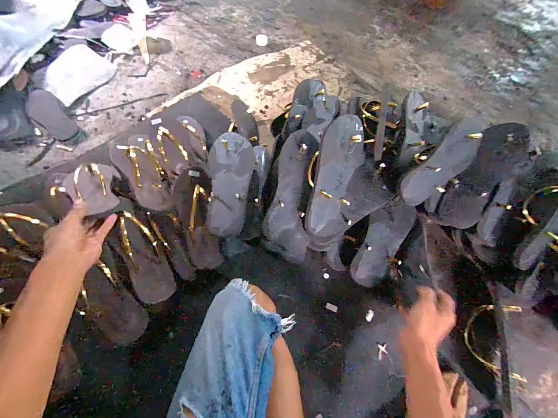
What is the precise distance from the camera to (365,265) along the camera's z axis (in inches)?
22.62

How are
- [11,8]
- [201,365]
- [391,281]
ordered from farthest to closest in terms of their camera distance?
[11,8] > [391,281] > [201,365]

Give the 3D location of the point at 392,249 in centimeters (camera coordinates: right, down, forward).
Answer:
(23.9, 8.7, 54.9)

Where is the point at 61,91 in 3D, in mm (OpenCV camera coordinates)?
(-712, -384, 851)

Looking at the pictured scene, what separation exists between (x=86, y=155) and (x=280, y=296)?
2.220 feet

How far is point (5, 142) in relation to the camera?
2.482ft

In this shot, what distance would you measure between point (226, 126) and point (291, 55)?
41.2 centimetres

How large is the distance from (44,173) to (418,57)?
4.479 ft

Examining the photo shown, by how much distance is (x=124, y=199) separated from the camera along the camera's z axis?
544 mm

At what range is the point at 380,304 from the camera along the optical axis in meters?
0.553

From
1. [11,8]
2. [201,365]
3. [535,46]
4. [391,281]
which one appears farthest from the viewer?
[535,46]

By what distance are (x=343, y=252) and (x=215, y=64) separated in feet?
2.584

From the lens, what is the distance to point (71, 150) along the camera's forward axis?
0.757 meters

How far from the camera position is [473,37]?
1.444 meters

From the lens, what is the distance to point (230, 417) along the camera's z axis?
14.40 inches

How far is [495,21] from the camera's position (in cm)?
130.5

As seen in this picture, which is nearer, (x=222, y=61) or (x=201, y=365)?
(x=201, y=365)

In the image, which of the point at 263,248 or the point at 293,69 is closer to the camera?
the point at 263,248

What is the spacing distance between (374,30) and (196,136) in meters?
0.948

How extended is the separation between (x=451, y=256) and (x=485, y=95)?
812 millimetres

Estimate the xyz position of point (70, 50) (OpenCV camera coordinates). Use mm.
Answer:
(-725, -551, 907)

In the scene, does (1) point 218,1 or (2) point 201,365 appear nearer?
(2) point 201,365

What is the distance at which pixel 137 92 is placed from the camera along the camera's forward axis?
0.871m
